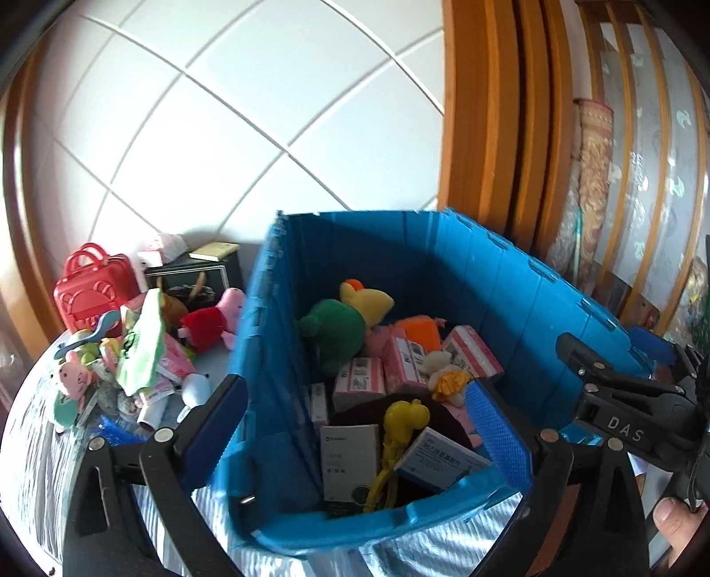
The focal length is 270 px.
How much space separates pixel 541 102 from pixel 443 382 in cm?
74.2

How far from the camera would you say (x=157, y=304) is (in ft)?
1.31

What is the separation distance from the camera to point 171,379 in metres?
0.44

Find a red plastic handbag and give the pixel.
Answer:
(91, 290)

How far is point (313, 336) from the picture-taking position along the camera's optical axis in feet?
1.56

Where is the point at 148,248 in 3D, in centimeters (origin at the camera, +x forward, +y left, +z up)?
(60.4, 58.2, 14.0)

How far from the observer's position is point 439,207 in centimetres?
71.1

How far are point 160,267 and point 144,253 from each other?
0.07 m

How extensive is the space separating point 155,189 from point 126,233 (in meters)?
0.19

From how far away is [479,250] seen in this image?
47.5 centimetres

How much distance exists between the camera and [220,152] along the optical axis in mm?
609

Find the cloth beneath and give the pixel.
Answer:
(422,561)

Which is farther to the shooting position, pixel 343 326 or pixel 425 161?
pixel 425 161

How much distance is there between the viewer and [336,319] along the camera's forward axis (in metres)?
0.49

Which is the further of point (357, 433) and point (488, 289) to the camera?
point (488, 289)

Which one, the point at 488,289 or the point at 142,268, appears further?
the point at 142,268

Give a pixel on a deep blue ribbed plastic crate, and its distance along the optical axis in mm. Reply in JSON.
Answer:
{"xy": [510, 284], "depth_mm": 397}

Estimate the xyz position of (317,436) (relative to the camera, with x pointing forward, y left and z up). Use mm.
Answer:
(358, 53, -202)

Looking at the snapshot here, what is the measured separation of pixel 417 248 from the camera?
2.110 ft

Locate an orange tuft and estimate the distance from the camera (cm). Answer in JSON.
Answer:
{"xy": [355, 284], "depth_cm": 56.6}

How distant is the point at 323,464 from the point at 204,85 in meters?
0.89
